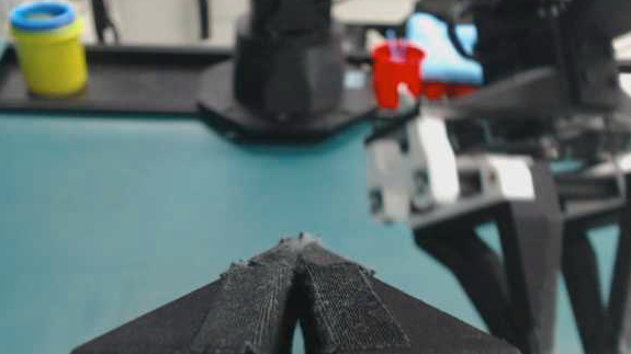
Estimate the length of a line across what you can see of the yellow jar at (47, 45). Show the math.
Actual size ≈ 10.0 cm
Edge pixels: (45, 1), (50, 97)
Size in pixels = sqrt((50 - 45)^2 + (97 - 1)^2) = 96 px
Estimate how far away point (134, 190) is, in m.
0.572
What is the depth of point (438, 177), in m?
0.229
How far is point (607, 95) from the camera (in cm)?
25.5
